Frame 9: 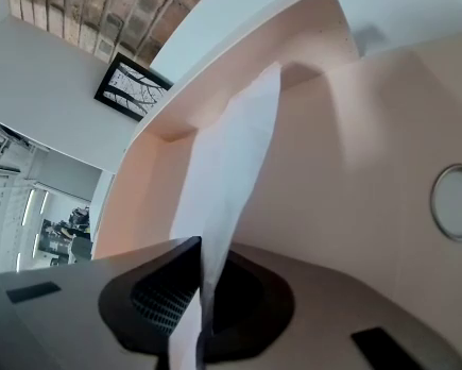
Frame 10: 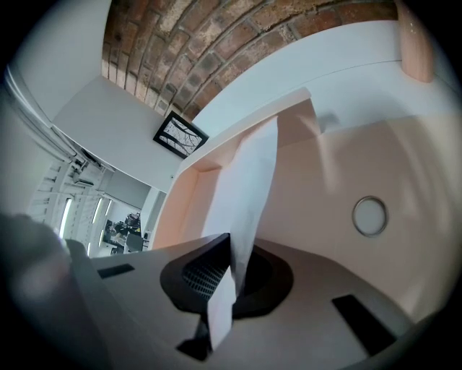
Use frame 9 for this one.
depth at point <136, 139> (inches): 5.2
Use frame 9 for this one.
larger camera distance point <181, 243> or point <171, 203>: point <171, 203>
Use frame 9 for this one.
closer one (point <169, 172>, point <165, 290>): point <165, 290>
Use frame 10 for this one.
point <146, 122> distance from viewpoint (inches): 11.5
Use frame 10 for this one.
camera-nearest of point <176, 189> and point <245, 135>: point <245, 135>
